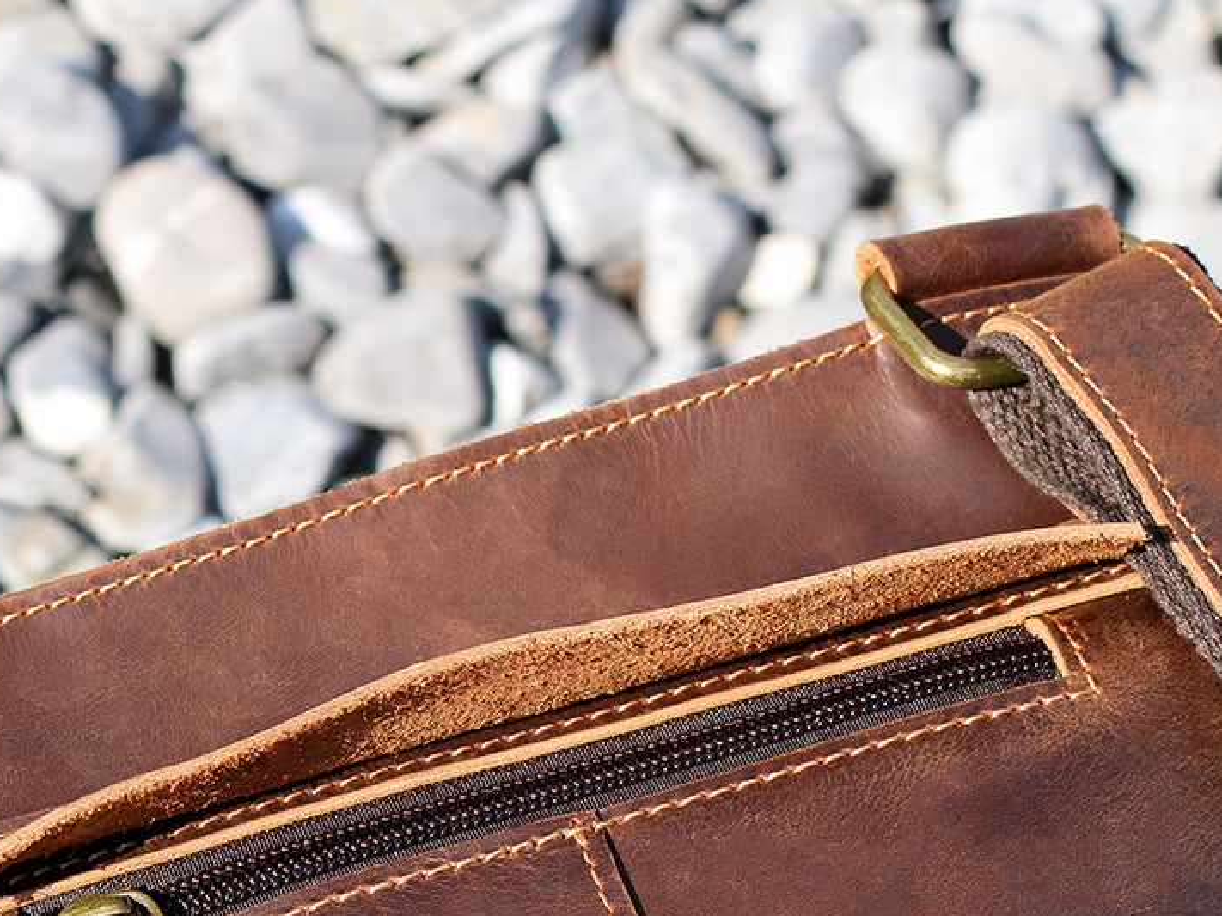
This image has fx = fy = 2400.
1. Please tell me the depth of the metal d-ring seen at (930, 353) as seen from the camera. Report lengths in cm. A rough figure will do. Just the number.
38
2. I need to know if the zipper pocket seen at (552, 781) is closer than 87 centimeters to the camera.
Yep
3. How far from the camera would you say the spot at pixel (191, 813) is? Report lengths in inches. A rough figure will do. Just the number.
14
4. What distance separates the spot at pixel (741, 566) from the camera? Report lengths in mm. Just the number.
380
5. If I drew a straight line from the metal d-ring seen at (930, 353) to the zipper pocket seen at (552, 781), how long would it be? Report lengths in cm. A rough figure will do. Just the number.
9
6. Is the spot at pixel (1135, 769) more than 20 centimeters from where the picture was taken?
Yep
